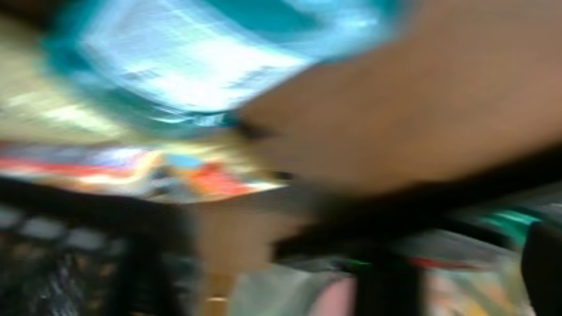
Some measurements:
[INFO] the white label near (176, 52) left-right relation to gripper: left
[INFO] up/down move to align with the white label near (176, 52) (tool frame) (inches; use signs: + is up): 1.2
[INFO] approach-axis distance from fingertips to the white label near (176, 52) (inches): 2.5
